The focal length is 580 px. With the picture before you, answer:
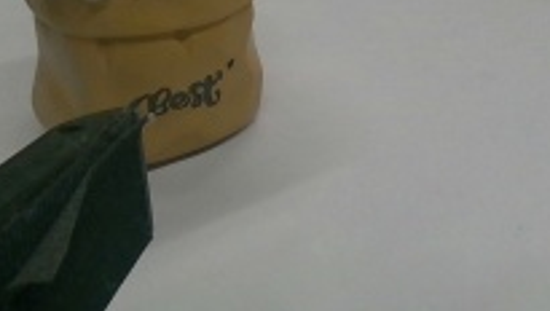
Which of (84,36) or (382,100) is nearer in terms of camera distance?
(84,36)

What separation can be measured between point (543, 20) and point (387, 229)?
0.602 feet

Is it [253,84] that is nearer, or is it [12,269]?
[12,269]

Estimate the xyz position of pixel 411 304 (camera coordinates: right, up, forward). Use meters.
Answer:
(0.043, -0.047, 0.183)

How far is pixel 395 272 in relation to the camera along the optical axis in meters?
0.192

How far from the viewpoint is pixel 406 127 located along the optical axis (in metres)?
0.244

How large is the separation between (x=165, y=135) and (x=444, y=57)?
0.479 ft

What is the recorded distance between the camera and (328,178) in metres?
0.223

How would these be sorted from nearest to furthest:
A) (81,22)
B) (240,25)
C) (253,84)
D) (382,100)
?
(81,22) < (240,25) < (253,84) < (382,100)

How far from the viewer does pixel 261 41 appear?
29.1 cm

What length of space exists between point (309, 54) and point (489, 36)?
0.099 meters

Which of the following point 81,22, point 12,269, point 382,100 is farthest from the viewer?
point 382,100

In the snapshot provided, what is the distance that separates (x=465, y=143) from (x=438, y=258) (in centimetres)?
6.2

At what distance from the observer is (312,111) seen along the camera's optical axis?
0.252m

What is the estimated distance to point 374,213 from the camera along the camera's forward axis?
0.691ft

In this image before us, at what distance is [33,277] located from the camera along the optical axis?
0.066 m

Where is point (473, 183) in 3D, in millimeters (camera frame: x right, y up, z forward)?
(78, -11, 220)

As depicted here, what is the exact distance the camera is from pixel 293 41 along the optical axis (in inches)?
11.46

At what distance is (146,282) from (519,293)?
0.391 feet

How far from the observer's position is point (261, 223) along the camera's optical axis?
0.208 metres

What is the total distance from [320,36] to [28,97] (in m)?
0.135

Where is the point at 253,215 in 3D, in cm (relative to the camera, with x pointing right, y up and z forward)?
(-0.7, -2.1, 21.1)

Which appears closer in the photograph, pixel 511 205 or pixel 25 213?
pixel 25 213
